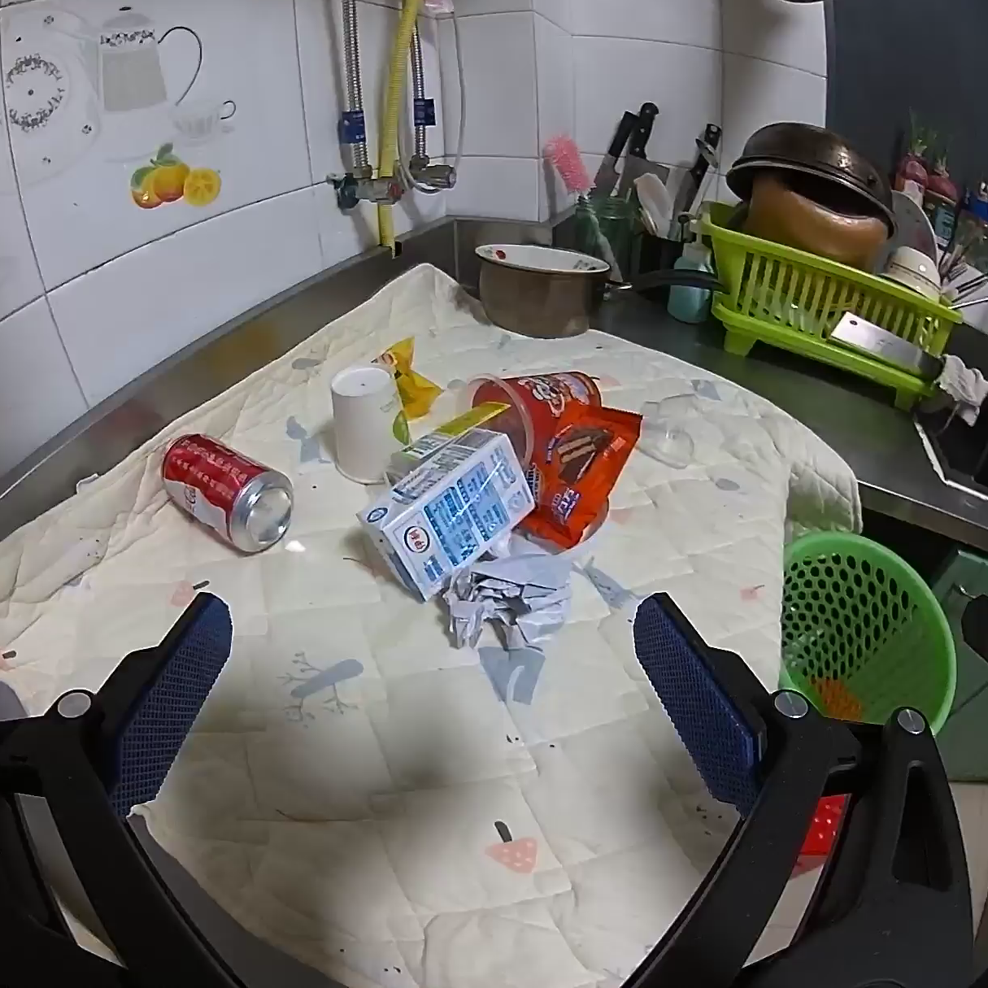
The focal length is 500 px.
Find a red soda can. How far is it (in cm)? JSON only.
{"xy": [226, 490], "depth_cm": 33.7}
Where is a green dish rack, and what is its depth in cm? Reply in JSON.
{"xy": [782, 296], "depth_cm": 52.3}
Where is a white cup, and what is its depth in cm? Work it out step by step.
Pixel: (367, 402)
Opposite edges: (365, 365), (375, 483)
Span in the image = sqrt((375 - 365)^2 + (483 - 365)^2) = 118 px
Real span ≈ 10.0 cm
Distance from the camera = focal length * real span / span in the image = 500 * 10.0 / 118 = 42.4 cm
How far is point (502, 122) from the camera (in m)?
0.64
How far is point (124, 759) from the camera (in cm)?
5.9
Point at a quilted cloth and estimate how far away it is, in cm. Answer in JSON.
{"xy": [407, 810], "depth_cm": 21.7}
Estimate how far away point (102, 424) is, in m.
0.34
